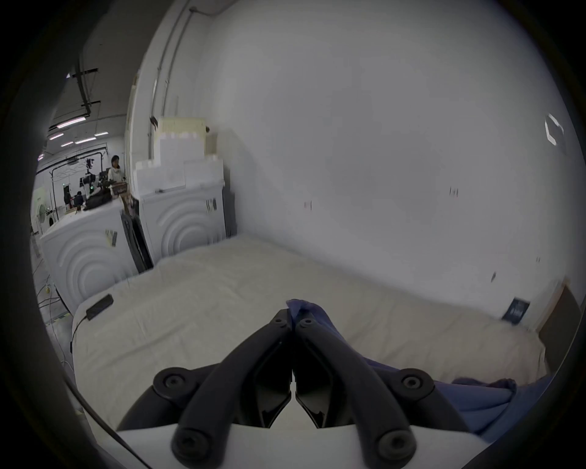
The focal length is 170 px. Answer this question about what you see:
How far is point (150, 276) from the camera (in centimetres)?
60.8

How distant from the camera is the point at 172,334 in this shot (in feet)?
1.25

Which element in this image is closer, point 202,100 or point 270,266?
point 270,266

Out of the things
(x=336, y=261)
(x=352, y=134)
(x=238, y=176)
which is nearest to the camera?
(x=352, y=134)

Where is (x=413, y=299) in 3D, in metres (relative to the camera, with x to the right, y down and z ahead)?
(0.500, 0.270, 0.580)

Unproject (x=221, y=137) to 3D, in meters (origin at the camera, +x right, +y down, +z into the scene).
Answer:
(-0.570, -0.771, 1.145)

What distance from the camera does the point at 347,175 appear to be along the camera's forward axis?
2.317 ft

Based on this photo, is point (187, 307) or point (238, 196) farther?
point (238, 196)

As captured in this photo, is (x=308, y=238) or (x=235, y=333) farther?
(x=308, y=238)

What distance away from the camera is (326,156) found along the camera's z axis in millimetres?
736

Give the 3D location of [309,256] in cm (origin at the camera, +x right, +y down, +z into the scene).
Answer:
(9.1, 11.7, 96.1)

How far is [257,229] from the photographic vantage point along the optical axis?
1.17 m

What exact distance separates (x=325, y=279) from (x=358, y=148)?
57.9 cm

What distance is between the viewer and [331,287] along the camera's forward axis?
0.67 m

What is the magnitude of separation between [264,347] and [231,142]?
133.1cm

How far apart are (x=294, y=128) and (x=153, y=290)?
0.99m

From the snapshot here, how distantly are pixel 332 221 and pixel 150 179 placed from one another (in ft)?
3.25

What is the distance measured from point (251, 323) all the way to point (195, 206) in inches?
31.37

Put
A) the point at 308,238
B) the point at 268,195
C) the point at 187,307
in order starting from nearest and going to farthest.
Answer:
the point at 187,307
the point at 308,238
the point at 268,195

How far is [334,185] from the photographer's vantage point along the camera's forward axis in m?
0.76

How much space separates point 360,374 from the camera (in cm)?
4.7

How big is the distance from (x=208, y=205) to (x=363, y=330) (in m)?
1.06

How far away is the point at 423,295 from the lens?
61.9 cm
